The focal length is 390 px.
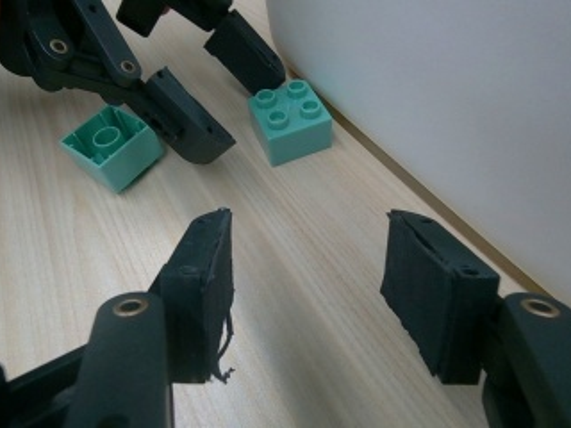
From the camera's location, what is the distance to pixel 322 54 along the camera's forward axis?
0.578 feet

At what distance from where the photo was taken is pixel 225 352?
13.9 cm

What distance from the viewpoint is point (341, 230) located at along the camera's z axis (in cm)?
16.5

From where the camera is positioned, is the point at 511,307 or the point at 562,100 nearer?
the point at 511,307

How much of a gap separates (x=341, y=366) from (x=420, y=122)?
0.09 m

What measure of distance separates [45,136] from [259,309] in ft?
0.54

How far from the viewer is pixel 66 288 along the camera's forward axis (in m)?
0.16

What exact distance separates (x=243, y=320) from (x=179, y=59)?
17.9 centimetres

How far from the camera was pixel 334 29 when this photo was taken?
159 millimetres

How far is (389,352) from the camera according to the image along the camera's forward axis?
13.5 centimetres

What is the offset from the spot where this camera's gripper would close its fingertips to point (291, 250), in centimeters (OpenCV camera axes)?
(-0.3, 0.9, 4.8)

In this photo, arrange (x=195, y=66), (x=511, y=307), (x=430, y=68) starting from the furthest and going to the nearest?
(x=195, y=66) → (x=430, y=68) → (x=511, y=307)

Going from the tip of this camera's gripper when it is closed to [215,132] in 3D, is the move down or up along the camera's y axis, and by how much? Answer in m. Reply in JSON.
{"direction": "up", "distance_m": 0.039}

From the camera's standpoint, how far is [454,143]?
0.442 ft

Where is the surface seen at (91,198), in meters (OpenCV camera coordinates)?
(-0.094, -0.007, 0.185)

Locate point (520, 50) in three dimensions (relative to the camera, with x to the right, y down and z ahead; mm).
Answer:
(58, -40, 97)

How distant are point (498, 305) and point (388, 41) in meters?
0.10

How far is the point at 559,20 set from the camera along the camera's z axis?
0.09m

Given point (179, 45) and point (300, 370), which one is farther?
point (179, 45)

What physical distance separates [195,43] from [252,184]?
0.13 meters

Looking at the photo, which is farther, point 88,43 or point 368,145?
point 368,145

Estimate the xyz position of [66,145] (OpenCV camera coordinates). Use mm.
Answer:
(-101, -32, 175)

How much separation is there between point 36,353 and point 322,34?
0.17 meters

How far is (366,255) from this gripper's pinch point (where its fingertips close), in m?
0.05

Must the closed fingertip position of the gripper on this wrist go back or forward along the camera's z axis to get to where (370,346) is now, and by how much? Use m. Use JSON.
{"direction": "forward", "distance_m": 0.024}

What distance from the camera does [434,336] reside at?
0.08 metres

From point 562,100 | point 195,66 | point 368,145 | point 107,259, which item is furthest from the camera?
point 195,66
